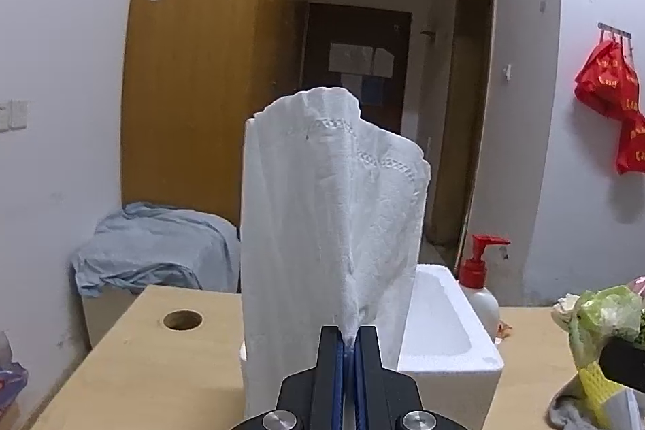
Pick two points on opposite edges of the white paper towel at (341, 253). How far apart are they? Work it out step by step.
True size ≈ 6.2 cm
Endpoints: (241, 250), (417, 256)
Size in the image = √((417 − 241)² + (256 − 250)²) = 176 px
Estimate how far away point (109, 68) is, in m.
1.434
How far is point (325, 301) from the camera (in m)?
0.125
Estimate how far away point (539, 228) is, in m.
1.728
